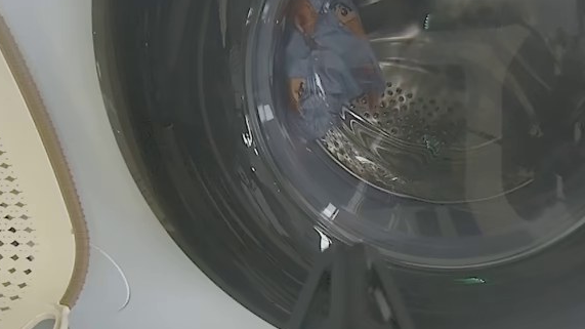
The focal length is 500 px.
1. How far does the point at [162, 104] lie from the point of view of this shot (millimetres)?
362 millimetres
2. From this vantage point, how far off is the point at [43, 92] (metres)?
0.431 metres
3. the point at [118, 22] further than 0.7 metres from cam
no
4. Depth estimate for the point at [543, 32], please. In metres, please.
0.327 metres
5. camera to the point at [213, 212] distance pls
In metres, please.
0.392 metres
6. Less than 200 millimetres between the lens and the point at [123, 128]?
no
